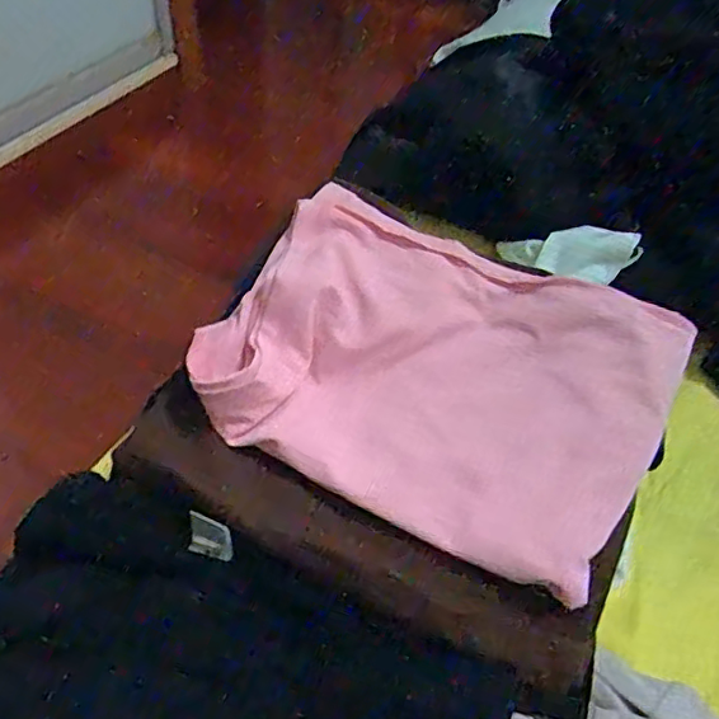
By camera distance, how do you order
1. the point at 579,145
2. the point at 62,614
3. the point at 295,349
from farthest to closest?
the point at 579,145 > the point at 295,349 > the point at 62,614

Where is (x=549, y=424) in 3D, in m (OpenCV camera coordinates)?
(0.123, 0.042, 0.457)

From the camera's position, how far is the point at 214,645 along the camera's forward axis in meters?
0.404

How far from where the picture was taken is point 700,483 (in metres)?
0.538

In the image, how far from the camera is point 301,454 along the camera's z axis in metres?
0.445

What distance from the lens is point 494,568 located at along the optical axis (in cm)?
41.3

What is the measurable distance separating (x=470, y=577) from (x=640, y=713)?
116mm

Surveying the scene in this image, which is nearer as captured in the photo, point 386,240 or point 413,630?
point 413,630

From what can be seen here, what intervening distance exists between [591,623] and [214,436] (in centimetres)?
24.9

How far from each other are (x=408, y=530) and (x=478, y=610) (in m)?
0.060

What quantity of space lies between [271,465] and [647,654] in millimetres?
265

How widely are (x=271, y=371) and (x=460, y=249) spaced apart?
0.171 m

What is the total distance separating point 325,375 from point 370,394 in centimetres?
3.3

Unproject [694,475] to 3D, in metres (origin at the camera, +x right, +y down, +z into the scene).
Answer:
(0.256, 0.089, 0.541)

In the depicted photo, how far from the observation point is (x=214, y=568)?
424 mm

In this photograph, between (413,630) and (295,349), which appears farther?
(295,349)

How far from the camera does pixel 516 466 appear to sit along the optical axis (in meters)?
0.445

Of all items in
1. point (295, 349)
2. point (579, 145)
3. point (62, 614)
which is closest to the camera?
point (62, 614)

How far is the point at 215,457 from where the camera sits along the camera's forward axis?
44.4cm

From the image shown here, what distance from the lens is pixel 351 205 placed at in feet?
1.693

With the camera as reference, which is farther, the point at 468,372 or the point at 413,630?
the point at 468,372

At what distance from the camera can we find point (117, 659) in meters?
0.395

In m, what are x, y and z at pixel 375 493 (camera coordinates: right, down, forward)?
(0.010, 0.083, 0.437)
